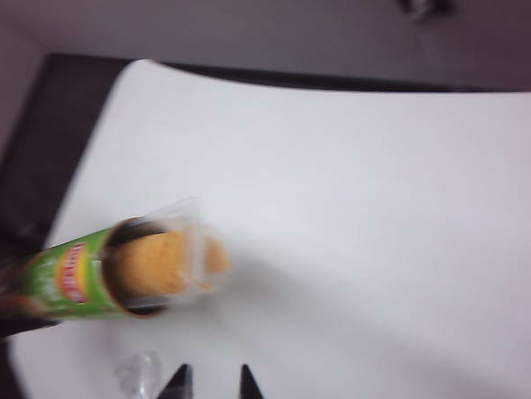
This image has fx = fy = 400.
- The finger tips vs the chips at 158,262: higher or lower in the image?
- In the image, the finger tips appear lower than the chips at 158,262.
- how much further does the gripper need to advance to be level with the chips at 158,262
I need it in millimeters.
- 131 mm in the pointing direction.
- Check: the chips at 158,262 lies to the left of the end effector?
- Yes.
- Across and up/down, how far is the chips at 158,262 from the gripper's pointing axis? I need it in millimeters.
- The gripper should go 50 mm to the left and 73 mm down.
